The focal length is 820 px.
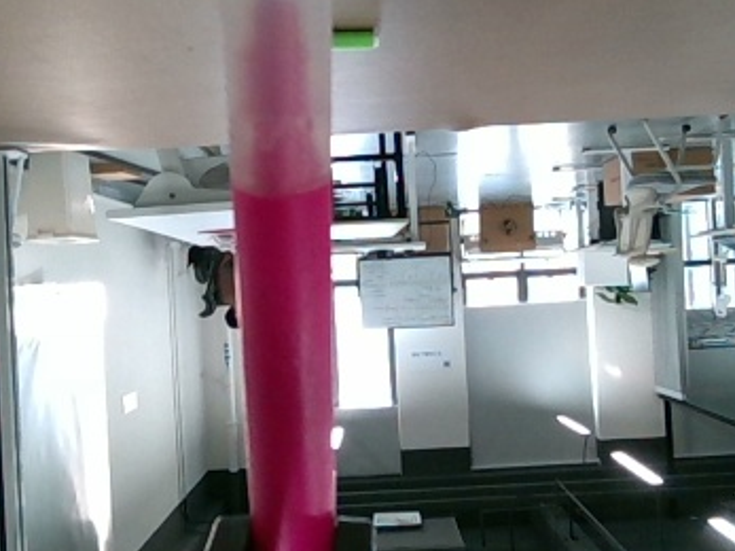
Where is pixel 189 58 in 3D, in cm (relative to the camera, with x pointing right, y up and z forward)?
(-16.4, 20.0, 75.0)

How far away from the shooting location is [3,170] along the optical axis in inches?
45.95

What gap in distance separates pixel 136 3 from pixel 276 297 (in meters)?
0.547

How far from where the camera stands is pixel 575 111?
42.57 inches

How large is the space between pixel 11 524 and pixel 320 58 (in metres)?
1.227

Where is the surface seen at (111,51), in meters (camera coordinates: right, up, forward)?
(-0.228, 0.199, 0.723)

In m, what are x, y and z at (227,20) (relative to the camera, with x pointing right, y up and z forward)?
(-0.020, 0.036, 0.115)

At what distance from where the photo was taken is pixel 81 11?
616 mm

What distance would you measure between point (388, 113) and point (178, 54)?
1.171 ft

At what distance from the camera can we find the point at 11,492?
1166 mm

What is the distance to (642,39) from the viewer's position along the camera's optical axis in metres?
0.763

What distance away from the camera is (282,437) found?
13.4 cm

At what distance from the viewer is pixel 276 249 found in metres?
0.124

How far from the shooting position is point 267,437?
0.444 feet

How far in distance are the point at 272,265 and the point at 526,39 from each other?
681 millimetres

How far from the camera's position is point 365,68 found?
823 mm

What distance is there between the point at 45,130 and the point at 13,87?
22.1 cm
